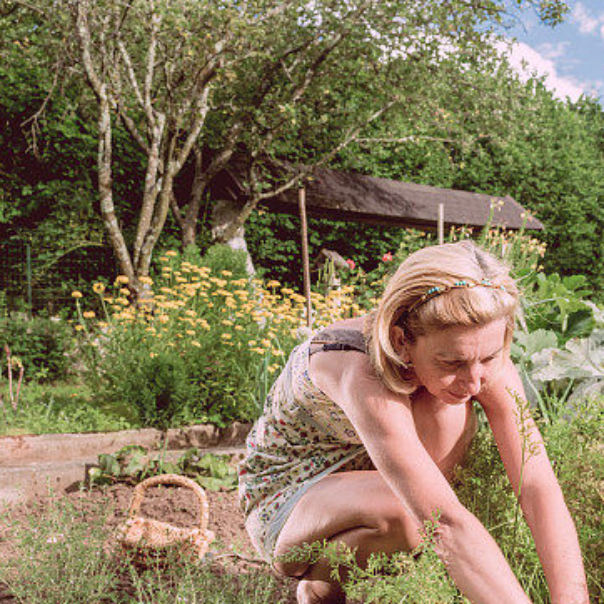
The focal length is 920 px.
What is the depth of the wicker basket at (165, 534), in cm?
294.1
